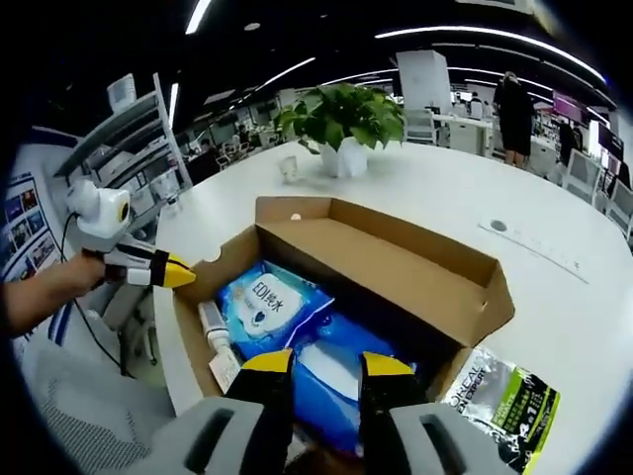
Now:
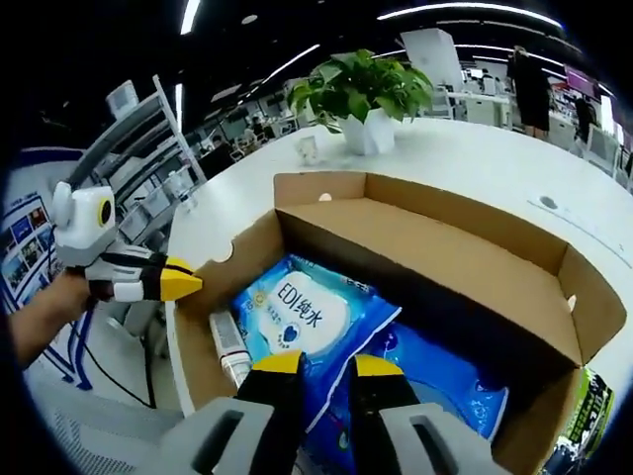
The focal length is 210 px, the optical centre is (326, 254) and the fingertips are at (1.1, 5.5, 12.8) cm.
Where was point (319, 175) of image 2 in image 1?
[293, 199]
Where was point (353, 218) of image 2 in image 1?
[316, 236]
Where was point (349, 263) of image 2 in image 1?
[306, 269]
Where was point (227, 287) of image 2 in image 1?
[214, 282]
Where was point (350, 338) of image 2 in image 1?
[298, 317]
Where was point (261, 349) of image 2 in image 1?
[238, 329]
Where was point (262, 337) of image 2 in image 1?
[239, 321]
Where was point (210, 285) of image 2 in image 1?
[201, 279]
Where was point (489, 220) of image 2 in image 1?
[426, 241]
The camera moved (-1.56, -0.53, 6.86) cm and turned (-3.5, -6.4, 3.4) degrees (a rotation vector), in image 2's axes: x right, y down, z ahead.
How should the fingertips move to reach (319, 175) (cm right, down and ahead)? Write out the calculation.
Match in image 1: (293, 199)
Lens distortion: too large to triangulate
Depth ≈ 25.3 cm
Right of the camera ≈ -0.8 cm
Down from the camera ≈ -10.1 cm
Offset = (right, down, depth) − fingertips = (-0.8, -10.1, 25.3) − (1.1, 5.5, 12.8) = (-1.9, -15.6, 12.5) cm
Would the fingertips close on that exact spot? no
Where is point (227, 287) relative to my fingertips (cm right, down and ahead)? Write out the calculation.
Match in image 1: (214, 282)
Lens distortion: too large to triangulate
Depth ≈ 21.7 cm
Right of the camera ≈ -11.1 cm
Down from the camera ≈ 3.7 cm
Offset = (right, down, depth) − fingertips = (-11.1, 3.7, 21.7) − (1.1, 5.5, 12.8) = (-12.2, -1.8, 8.9) cm
Would the fingertips close on that exact spot? no
